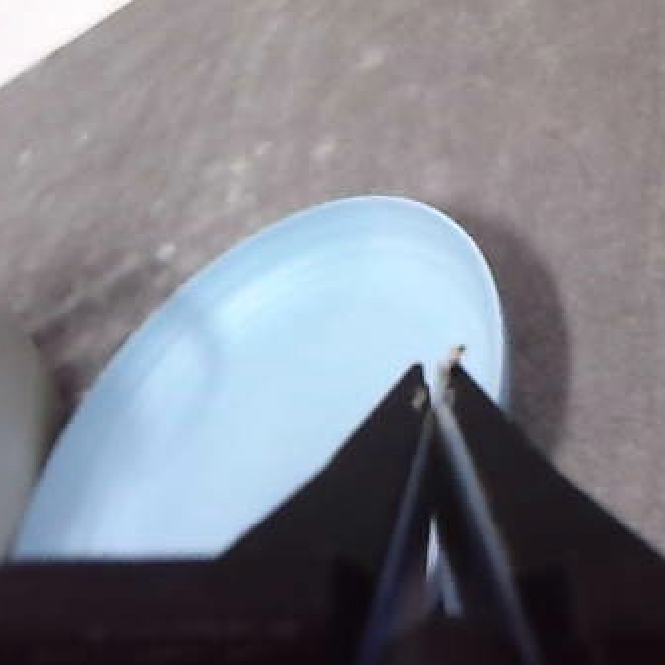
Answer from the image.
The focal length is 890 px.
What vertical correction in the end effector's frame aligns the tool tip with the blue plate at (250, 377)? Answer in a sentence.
It's 4.4in down.
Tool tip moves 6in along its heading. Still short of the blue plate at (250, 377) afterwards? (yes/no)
yes
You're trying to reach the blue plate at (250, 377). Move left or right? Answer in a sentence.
Pretty sure it's left.
